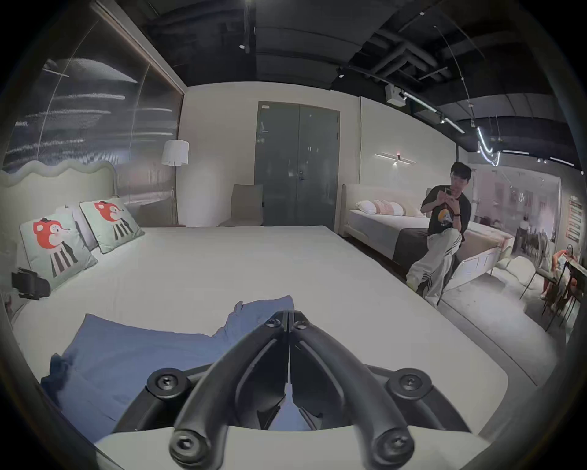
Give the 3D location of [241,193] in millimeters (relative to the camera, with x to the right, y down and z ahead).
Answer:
(-608, -501, 1937)

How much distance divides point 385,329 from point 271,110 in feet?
10.338

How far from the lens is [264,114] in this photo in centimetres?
239.5

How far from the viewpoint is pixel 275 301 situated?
0.450m

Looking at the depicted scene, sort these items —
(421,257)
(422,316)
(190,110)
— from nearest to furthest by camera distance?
(422,316)
(421,257)
(190,110)

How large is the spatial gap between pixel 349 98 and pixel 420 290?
10.989 ft

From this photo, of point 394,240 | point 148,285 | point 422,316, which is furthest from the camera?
point 394,240

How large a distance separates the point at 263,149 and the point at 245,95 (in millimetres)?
1080

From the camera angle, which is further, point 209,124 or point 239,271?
point 209,124

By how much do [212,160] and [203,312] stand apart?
8.927 feet

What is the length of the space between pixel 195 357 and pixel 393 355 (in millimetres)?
404

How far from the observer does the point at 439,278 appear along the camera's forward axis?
1002 mm

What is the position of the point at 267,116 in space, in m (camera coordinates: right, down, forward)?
(-0.434, -1.968, 2.416)

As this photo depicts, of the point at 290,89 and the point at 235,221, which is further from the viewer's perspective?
the point at 290,89

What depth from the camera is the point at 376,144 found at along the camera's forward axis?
9.257 ft

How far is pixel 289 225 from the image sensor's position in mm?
3005

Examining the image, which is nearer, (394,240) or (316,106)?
(394,240)

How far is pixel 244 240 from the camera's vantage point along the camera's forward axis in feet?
3.202

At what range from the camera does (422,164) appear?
3.099 meters

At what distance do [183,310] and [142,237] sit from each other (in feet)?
3.110

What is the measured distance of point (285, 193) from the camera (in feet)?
9.315

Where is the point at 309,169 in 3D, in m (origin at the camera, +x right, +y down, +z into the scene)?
(0.263, -1.120, 2.792)

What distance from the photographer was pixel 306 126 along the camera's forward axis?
2.572 metres
